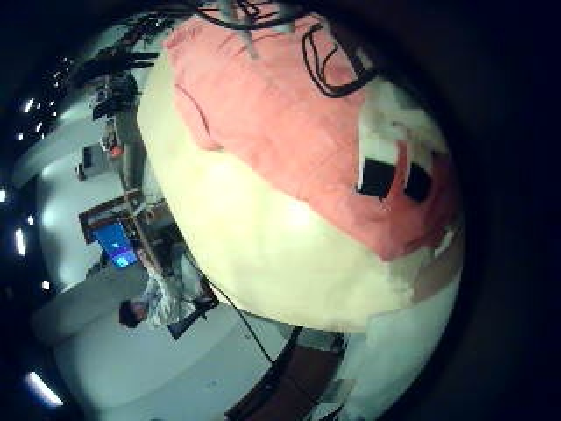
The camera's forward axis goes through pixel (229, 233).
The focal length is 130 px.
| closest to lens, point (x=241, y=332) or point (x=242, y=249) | point (x=242, y=249) |
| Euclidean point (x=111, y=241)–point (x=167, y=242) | 76.4 cm |
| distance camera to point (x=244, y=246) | 21.6 cm |
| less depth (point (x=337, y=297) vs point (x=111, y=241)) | point (x=337, y=297) |
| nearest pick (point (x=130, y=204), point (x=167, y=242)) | point (x=130, y=204) |
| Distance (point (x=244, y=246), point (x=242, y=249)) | 1.0 cm |
